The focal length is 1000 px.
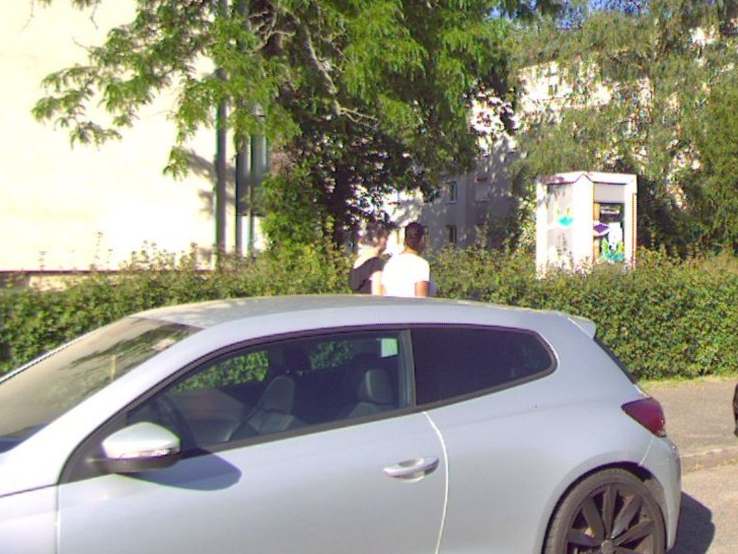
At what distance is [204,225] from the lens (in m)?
19.3

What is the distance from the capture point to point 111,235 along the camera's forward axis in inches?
727

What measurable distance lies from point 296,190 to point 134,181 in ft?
21.9

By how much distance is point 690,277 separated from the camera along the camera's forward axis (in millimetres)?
11758

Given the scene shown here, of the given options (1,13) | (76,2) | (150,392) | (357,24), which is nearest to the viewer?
(150,392)

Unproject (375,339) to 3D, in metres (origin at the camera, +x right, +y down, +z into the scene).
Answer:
(0.04, 0.23, 3.91)

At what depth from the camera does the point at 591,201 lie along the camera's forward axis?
43.5 feet

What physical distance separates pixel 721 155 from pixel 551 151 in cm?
750

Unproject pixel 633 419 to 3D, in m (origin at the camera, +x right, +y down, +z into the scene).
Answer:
(1.18, 0.61, 4.33)

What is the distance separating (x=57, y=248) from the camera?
18037 millimetres

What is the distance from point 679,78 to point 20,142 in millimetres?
20201

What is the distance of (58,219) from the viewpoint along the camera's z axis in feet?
59.2

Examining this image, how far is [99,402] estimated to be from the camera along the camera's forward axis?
336 cm

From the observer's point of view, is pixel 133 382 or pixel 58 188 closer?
pixel 133 382

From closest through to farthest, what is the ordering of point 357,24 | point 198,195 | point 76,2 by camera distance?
point 357,24 < point 76,2 < point 198,195

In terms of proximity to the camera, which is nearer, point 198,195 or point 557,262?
point 557,262

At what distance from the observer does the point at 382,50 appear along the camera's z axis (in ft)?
36.3

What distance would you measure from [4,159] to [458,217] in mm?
48869

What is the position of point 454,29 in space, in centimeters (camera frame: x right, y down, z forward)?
(103, -280, 1170)

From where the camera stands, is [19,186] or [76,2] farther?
[19,186]

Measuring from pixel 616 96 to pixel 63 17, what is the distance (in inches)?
683

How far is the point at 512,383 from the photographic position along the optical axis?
13.7ft

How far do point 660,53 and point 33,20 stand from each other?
1907cm
